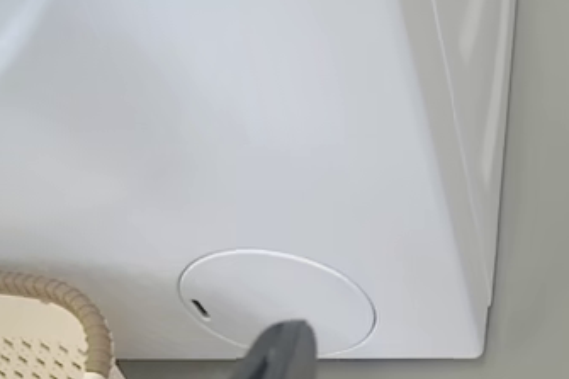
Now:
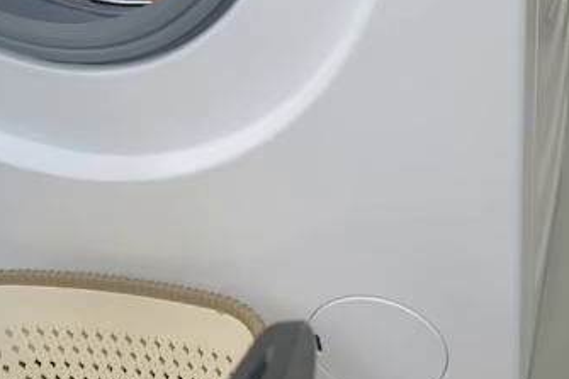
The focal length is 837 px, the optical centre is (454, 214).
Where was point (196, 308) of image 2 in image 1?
[6, 297]
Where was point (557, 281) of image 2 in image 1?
[521, 147]
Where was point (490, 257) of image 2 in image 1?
[391, 181]
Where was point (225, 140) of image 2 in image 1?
out of view
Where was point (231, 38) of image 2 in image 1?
out of view
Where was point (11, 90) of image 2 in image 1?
out of view
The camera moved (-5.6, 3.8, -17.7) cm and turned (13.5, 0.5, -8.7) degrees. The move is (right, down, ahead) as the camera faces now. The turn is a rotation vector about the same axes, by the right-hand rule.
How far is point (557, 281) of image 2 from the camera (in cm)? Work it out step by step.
In image 1: (521, 147)
Lens distortion: small
With the camera's turn undone = (521, 147) rotated by (-13.5, -0.5, 8.7) degrees = (509, 355)
Parallax in y = 355 - 281 = 74 px
Pixels from centre = 355 - 214 = 141 px
Depth = (focal length * move down - pixels from centre * move ahead) / parallax = (837 * 3.8 - 141 * (-17.7)) / 74 = (3180.6 - (-2495.7)) / 74 = 5676.3 / 74 = 76.7 cm
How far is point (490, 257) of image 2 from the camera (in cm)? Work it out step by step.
In image 1: (391, 181)
Lens distortion: small
With the camera's turn undone = (391, 181) rotated by (-13.5, -0.5, 8.7) degrees = (373, 370)
Parallax in x = 373 - 490 = -117 px
Pixels from centre = 373 - 454 = -81 px
Depth = (focal length * move right - pixels from centre * move ahead) / parallax = (837 * (-5.6) - (-81) * (-17.7)) / (-117) = (-4687.2 - 1433.7) / (-117) = -6120.9 / (-117) = 52.3 cm
